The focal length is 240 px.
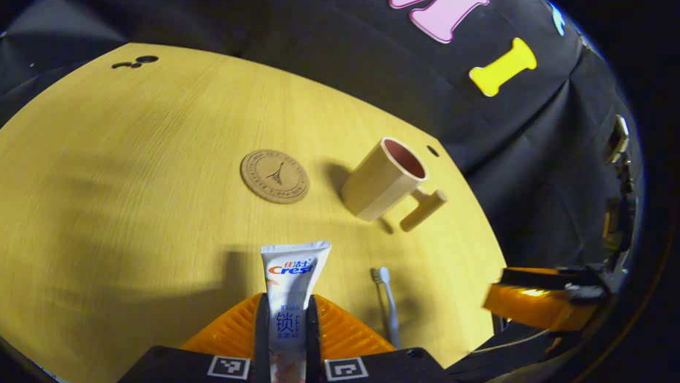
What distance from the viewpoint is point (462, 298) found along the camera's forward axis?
1.025ft

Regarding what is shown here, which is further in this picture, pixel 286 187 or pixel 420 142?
pixel 420 142

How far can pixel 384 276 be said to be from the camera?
259 millimetres

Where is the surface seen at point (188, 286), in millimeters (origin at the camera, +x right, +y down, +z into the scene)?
(-116, 87, 145)

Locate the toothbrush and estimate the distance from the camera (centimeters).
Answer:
(391,313), 23.0 centimeters

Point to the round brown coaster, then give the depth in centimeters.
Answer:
(276,176), 28.2 centimeters

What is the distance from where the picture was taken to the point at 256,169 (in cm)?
27.0

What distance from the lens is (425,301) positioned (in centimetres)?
26.9

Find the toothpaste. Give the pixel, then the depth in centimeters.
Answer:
(292, 292), 12.4 centimeters

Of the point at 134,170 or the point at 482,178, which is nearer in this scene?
the point at 134,170

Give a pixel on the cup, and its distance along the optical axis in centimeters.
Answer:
(387, 181), 26.9 centimeters

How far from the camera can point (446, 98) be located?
0.652m

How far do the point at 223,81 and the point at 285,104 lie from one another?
137 millimetres

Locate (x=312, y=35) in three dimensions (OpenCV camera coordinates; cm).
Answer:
(-4.2, -42.1, 44.7)

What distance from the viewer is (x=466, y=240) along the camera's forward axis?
1.473ft

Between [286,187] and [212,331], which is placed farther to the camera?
[286,187]

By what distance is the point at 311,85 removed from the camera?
1.870 feet

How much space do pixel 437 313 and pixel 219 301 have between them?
0.277 metres

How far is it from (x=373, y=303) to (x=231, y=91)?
0.441 m

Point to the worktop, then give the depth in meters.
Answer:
[115,182], 0.150 meters

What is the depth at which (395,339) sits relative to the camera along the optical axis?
8.05 inches

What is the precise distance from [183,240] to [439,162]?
0.706 m
